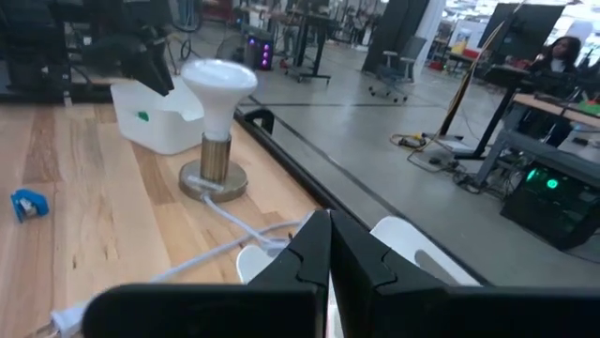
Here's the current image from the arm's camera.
how much behind the spot at (554, 18) is the spot at (290, 85)
A rough figure will do.
2.2m farther.
How far is it from the spot at (554, 18) over to the spot at (516, 182)? A rough figure will do.
1.3m or so.
how far away is the spot at (180, 157) from the camera in this shot
A rough figure will do.
The camera is 0.5m from the spot at (180, 157).
distance camera the spot at (442, 30)
A rough figure will do.
4.9m or so.
